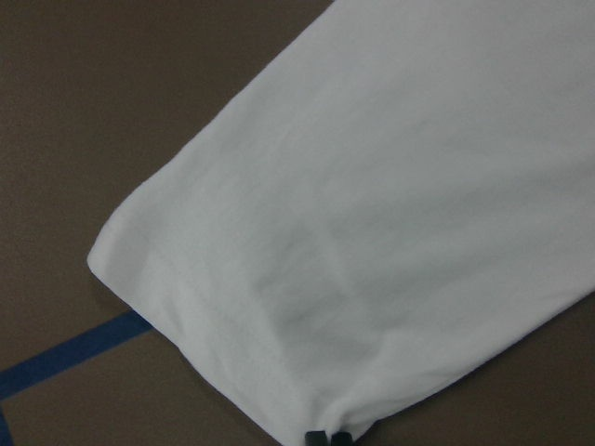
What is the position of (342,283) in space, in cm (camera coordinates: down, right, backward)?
(2.2, 1.7, -16.4)

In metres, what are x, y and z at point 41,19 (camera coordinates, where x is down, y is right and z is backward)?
(-0.088, -0.110, -0.184)

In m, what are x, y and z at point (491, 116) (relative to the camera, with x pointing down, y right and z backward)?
(-0.042, 0.075, -0.168)

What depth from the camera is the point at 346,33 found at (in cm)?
17.5

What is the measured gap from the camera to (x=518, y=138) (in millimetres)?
166

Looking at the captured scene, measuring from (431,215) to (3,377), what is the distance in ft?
0.584

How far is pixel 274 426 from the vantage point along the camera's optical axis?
0.158m

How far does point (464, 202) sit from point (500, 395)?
2.83 inches

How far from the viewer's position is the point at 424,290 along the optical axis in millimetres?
162

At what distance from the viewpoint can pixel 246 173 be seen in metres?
0.171

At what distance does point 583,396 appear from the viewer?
15.5cm

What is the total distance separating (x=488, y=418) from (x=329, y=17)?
6.54 inches

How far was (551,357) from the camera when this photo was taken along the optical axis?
157 mm

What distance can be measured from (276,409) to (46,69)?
0.548 ft

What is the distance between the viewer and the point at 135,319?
0.168m

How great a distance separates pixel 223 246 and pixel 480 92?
117mm

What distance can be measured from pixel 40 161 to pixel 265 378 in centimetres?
12.6

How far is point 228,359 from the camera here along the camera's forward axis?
0.534 feet
